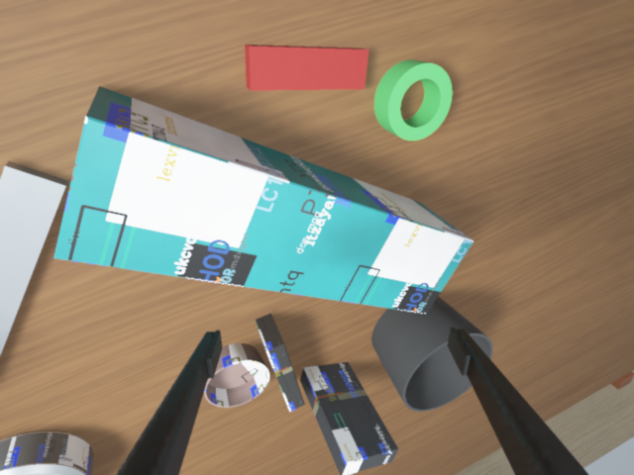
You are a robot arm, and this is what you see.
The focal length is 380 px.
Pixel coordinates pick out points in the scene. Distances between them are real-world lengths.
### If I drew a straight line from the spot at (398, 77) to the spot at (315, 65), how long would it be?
6 centimeters

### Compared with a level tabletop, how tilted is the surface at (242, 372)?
0 deg

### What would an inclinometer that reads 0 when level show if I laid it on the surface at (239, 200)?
0 deg

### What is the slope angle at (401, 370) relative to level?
86 deg

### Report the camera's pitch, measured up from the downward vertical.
38 deg

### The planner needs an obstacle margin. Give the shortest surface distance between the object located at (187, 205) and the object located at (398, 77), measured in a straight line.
4 centimeters

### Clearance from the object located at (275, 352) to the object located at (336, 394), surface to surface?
1 centimeter

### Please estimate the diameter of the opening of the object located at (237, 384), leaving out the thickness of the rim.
5 centimeters

